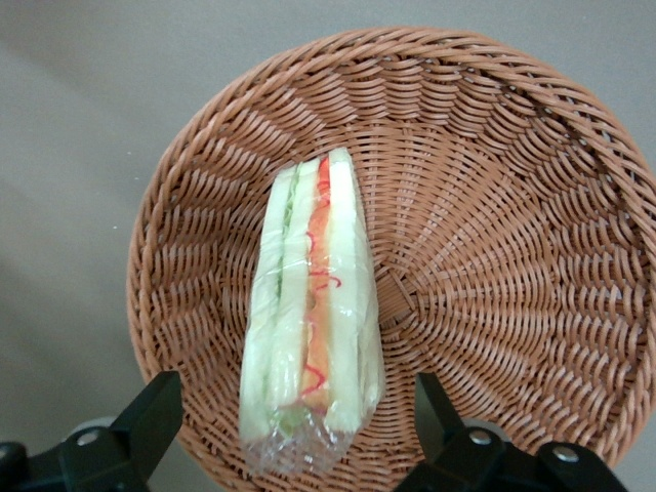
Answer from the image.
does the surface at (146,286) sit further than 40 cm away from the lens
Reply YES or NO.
NO.
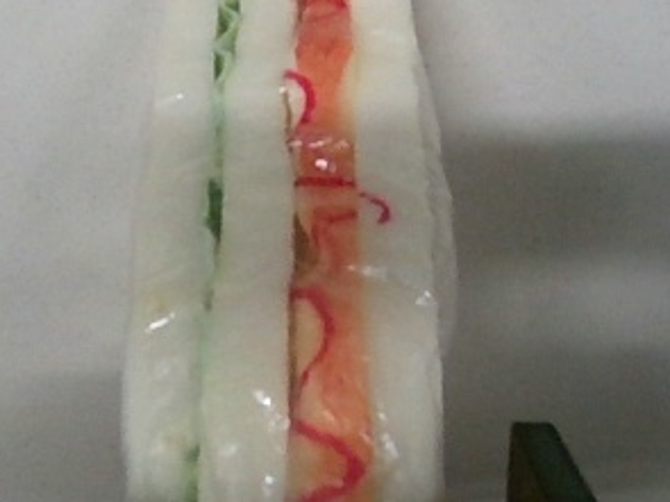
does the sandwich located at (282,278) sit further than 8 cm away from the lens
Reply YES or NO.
YES.
